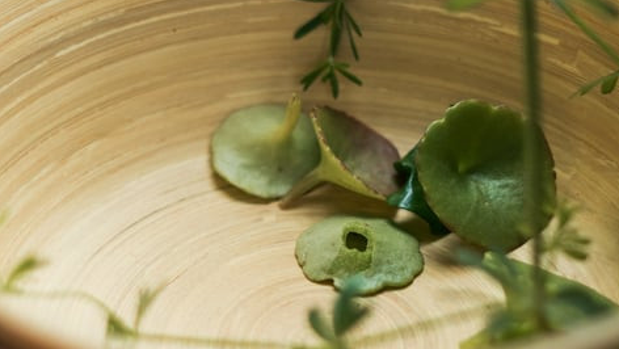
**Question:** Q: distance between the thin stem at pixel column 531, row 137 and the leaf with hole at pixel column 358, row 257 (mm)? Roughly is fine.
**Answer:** Approx. 131 millimeters.

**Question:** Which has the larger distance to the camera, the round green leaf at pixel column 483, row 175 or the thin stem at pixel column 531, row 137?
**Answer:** The round green leaf.

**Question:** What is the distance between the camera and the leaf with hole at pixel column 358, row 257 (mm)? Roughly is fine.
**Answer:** Approx. 537 millimeters.

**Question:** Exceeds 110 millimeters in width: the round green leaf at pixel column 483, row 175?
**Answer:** No.

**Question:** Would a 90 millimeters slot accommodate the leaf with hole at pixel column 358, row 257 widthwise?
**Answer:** Yes.

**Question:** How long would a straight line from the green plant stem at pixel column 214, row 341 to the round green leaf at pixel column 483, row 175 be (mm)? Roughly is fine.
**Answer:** Approx. 110 millimeters.

